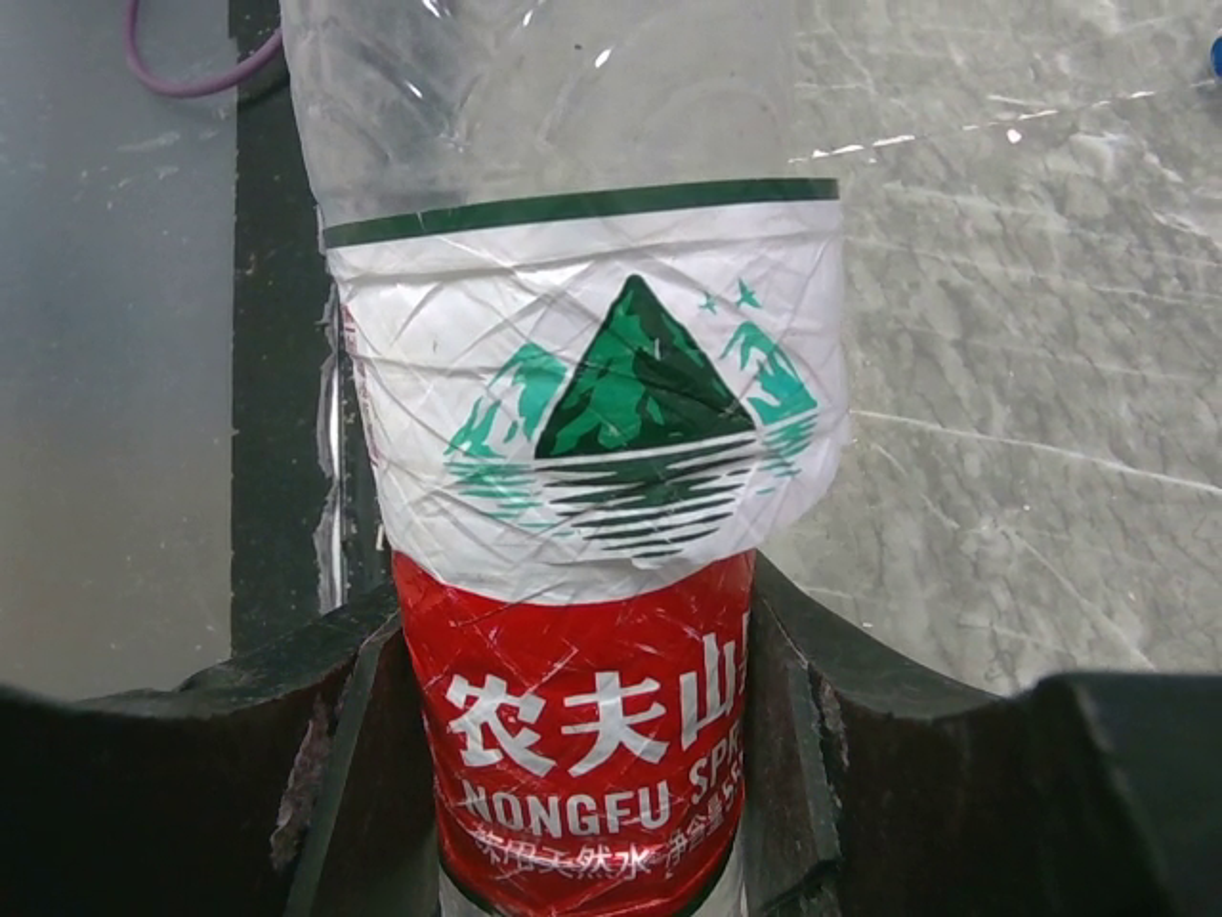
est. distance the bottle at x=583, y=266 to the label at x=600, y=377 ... 10 mm
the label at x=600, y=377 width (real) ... 53 mm
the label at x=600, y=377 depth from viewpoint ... 69 mm
